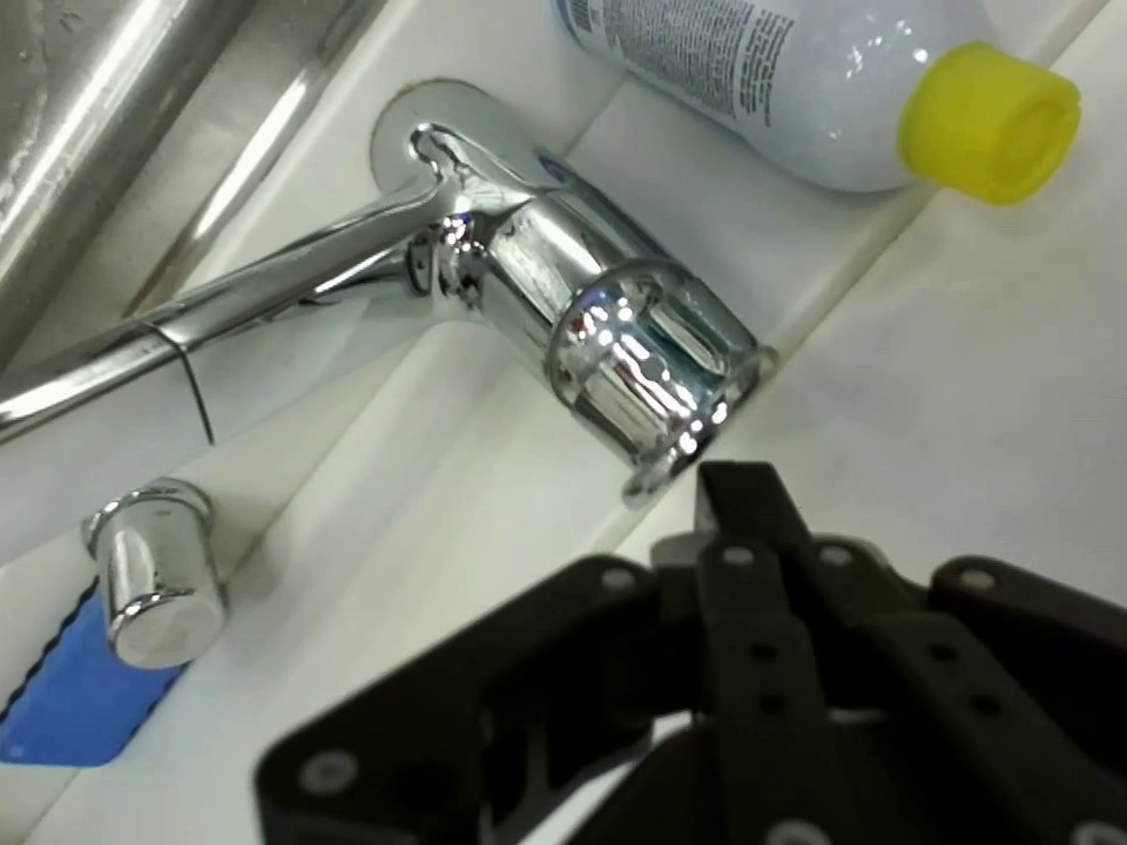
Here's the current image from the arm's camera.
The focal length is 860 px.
**Question:** Please check if the yellow cap at <990, 119>'s width goes beyond 70 millimetres. (yes/no)
**Answer:** no

**Question:** closer to camera: the yellow cap at <990, 119> or the chrome tap faucet at <494, 244>?
**Answer:** the yellow cap

**Question:** Checking: how far is the yellow cap at <990, 119> from the chrome tap faucet at <494, 244> in mm? Roughly is fine. Don't use digits.
**Answer:** one hundred thirty-five millimetres

**Question:** distance from camera to the yellow-capped bottle at <870, 89> in mm? Roughly is fine. Don't use digits.
**Answer:** two hundred nineteen millimetres

